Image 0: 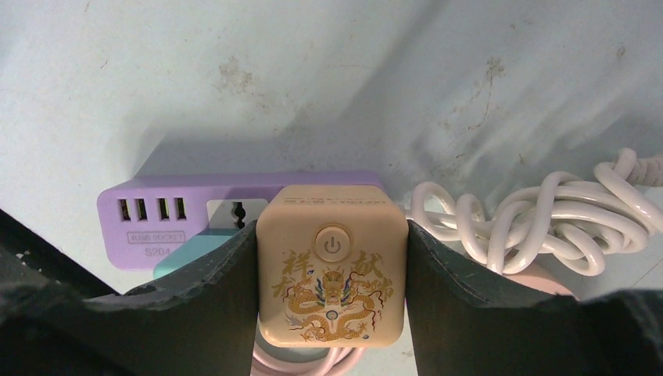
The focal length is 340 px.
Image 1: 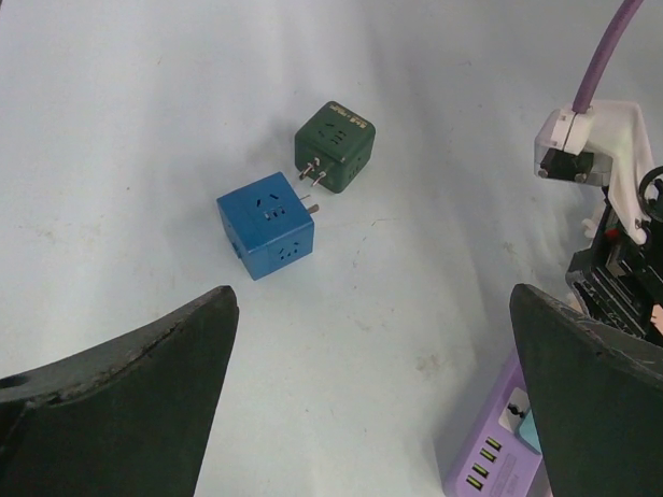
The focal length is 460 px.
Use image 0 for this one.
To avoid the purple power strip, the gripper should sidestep right.
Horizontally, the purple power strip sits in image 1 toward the right.
